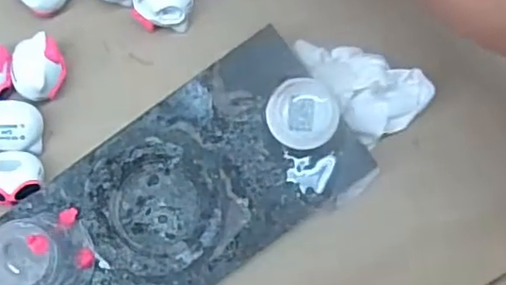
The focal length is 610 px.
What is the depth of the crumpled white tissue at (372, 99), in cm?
25.7
